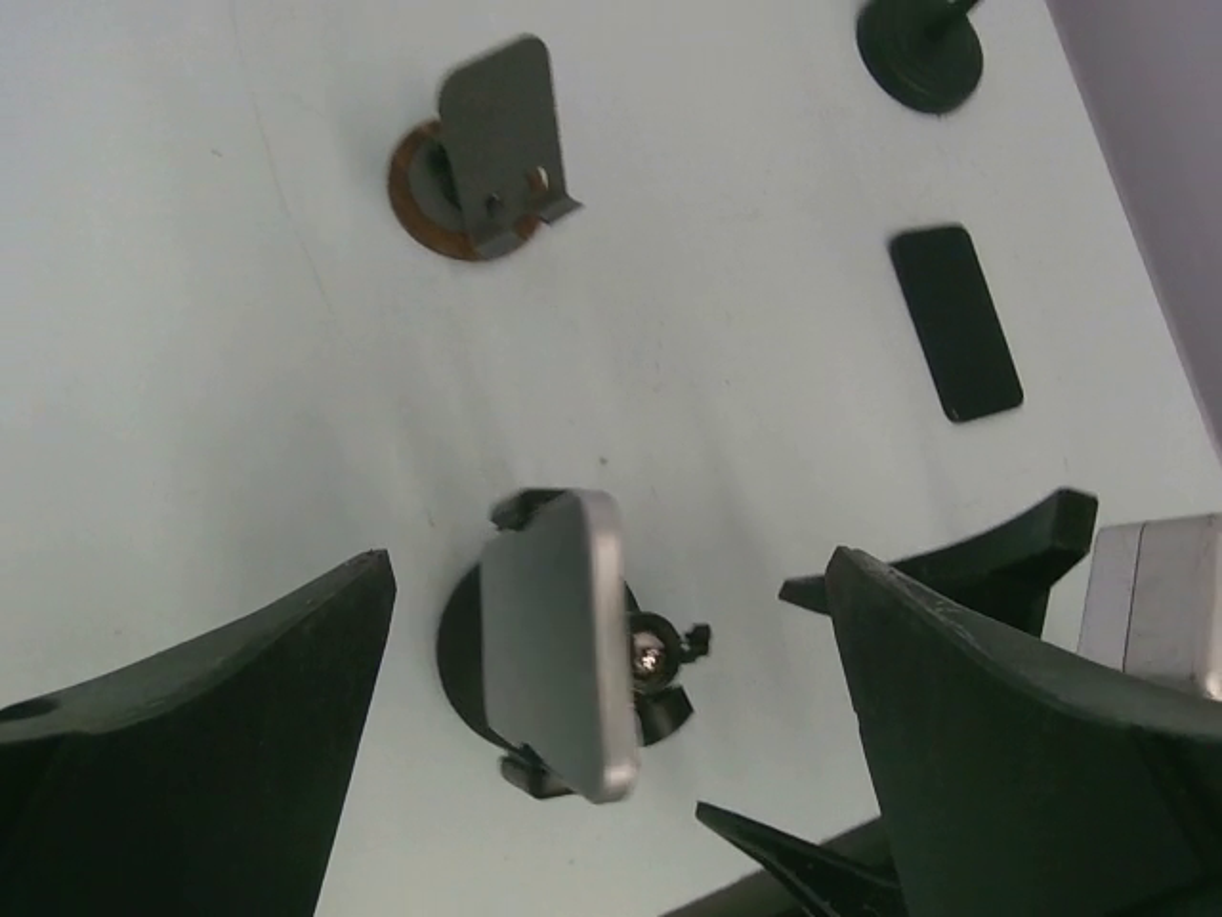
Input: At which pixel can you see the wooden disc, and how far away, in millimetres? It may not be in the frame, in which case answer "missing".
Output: x=411, y=199, 429 millimetres
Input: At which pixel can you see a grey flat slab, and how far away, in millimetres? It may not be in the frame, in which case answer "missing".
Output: x=554, y=640, 197 millimetres
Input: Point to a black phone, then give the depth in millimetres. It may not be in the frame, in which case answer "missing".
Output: x=955, y=321, 543 millimetres
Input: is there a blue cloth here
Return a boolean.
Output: False
